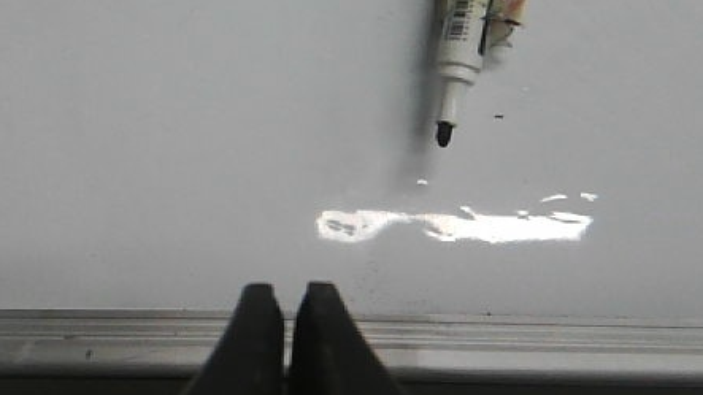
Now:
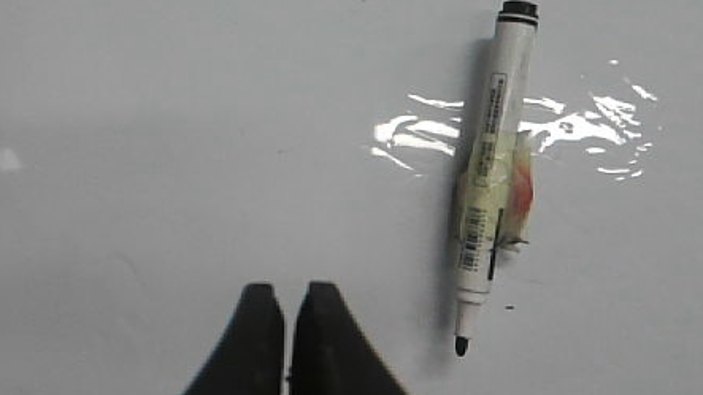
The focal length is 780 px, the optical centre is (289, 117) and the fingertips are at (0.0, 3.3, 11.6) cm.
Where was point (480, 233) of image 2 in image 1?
out of view
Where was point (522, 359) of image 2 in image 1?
[514, 175]
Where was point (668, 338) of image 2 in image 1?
[682, 160]
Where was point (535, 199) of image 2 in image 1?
out of view
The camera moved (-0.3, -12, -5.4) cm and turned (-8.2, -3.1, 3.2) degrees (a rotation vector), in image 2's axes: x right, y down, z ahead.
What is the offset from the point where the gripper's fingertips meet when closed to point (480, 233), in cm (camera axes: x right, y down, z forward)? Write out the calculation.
Match in image 1: out of view, so can't triangulate
Depth ≈ 29.3 cm
Right of the camera = (x - centre x) * depth / focal length = (480 - 289) * 29.3 / 780 = 7.2 cm
Down from the camera = (y - centre y) * depth / focal length = (233 - 117) * 29.3 / 780 = 4.4 cm
From the fingertips = (right, down, depth) - fingertips = (7.2, 4.4, 29.3) - (0.0, 3.3, 11.6) = (7.2, 1.1, 17.7) cm
Would closing now pinch that exact spot? no
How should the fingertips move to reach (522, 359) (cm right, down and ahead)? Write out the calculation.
Match in image 1: (514, 175)
Lens distortion: small
With the camera's turn undone = (514, 175) rotated by (8.2, 3.1, -3.2) degrees = (561, 49)
Disparity in y = 49 - 359 = -310 px
Pixels from centre = 49 - 117 = -68 px
Depth = (focal length * move down - pixels from centre * move ahead) / disparity = (780 * (-12) - (-68) * (-5.4)) / (-310) = (-9360 - 367.2) / (-310) = -9727.2 / (-310) = 31.4 cm
Right of the camera = (x - centre x) * depth / focal length = (522 - 289) * 31.4 / 780 = 9.4 cm
Down from the camera = (y - centre y) * depth / focal length = (359 - 117) * 31.4 / 780 = 9.7 cm
From the fingertips = (right, down, depth) - fingertips = (9.4, 9.7, 31.4) - (0.0, 3.3, 11.6) = (9.4, 6.4, 19.8) cm
Would closing now pinch that exact spot? no
